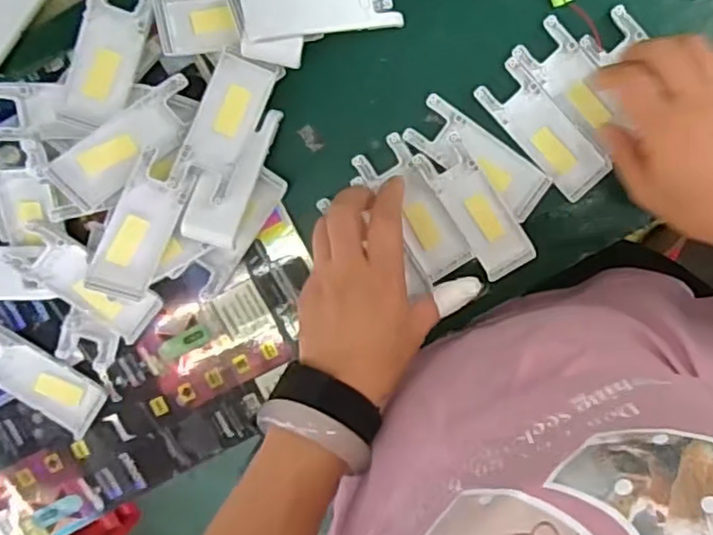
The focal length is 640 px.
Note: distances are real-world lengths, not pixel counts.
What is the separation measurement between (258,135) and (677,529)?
14.64 inches

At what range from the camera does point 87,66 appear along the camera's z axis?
472mm

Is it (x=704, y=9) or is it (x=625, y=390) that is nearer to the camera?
(x=625, y=390)

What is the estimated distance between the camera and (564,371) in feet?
1.053

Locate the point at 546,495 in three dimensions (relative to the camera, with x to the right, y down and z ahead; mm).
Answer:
(63, 73, 210)

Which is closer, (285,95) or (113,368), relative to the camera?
(285,95)

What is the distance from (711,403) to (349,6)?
0.332 m

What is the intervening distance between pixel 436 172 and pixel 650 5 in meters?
0.191

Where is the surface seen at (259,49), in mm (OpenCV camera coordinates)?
(-62, -147, 435)

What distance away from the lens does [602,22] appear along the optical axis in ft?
1.355

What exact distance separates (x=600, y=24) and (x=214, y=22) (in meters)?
0.270

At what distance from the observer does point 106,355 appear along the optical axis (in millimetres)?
535

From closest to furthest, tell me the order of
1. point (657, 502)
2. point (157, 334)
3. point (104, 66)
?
point (657, 502), point (104, 66), point (157, 334)

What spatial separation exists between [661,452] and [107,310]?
16.32 inches

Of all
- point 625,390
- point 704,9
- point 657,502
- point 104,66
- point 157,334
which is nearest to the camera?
point 657,502

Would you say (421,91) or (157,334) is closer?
(421,91)

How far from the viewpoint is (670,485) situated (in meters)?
0.189

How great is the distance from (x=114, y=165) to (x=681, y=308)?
0.393 m

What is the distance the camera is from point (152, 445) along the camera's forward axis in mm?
556

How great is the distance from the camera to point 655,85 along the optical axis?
1.112 feet

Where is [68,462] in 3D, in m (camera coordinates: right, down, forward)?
(-0.215, 0.147, 0.569)

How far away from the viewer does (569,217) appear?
443 millimetres

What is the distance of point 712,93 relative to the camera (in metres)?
0.330
